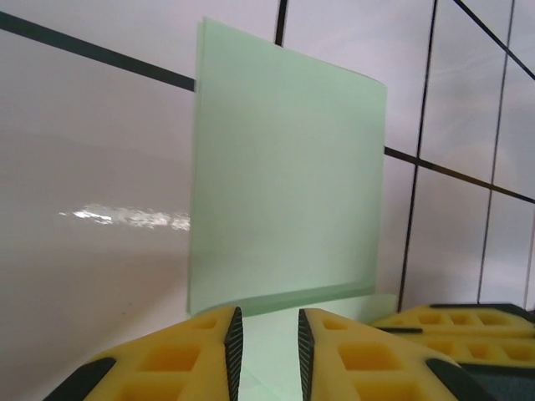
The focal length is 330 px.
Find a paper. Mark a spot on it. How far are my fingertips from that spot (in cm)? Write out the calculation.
Where the fingertips would meet: at (270, 322), depth ≈ 9.4 cm
Paper: at (284, 184), depth ≈ 12.7 cm
Forward = object depth - fingertip depth = 12.7 - 9.4 = 3.3 cm
Right of the fingertips ≈ 0.6 cm
Down from the fingertips ≈ -4.1 cm
Distance = sqrt(forward^2 + right^2 + down^2) = sqrt(3.3^2 + 0.6^2 + (-4.1)^2) = 5.3 cm
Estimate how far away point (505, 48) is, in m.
0.236
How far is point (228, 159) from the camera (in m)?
0.112
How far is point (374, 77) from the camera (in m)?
0.153
